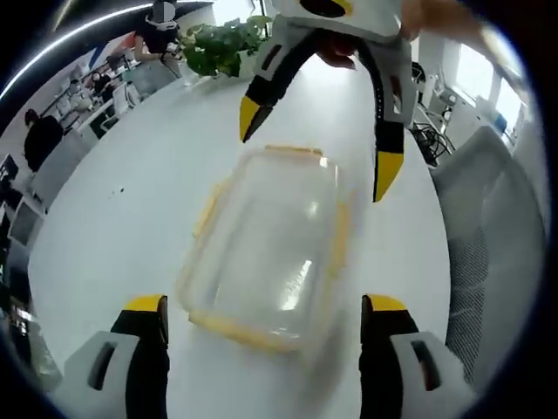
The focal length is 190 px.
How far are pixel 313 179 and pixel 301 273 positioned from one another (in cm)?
13.8

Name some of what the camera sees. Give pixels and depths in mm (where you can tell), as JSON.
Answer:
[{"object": "yellow latches", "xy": [336, 240], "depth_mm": 209}, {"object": "white table", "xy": [113, 227]}]

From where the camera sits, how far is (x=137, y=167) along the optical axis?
1.117 feet

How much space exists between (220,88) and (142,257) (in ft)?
2.067

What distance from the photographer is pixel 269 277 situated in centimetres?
19.2

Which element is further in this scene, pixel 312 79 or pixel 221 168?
pixel 312 79

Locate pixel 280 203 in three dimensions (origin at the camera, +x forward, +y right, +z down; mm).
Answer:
(245, 8, -11)

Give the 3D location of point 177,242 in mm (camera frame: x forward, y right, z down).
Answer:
(224, -131, 41)

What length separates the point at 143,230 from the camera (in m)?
0.240

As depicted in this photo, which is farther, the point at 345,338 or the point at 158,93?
the point at 158,93

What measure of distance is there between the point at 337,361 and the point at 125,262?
312 mm

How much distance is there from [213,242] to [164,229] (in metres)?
0.088

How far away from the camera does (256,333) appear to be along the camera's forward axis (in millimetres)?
158

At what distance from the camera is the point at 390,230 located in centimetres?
20.7

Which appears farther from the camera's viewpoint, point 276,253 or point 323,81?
point 323,81

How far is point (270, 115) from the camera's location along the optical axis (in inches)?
15.05

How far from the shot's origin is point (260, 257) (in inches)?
8.11

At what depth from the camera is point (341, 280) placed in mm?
182
